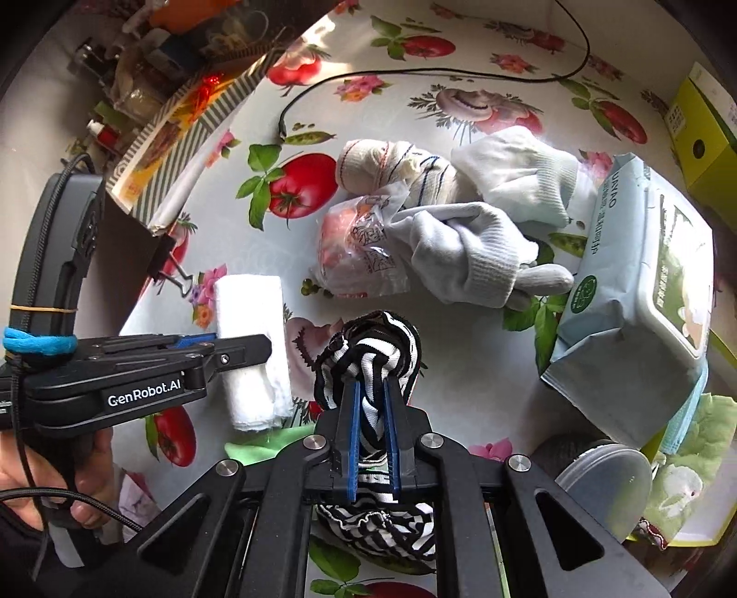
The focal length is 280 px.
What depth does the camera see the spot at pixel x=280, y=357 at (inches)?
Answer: 7.0 inches.
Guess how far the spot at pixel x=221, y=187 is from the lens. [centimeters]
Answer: 23.8 centimeters.
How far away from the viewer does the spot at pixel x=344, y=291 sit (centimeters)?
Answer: 17.5 centimeters.
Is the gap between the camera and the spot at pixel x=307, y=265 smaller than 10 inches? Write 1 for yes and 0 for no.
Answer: 1
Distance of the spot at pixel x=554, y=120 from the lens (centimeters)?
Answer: 17.2 centimeters.
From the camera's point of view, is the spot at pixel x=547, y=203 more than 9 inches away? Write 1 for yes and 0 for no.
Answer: 0
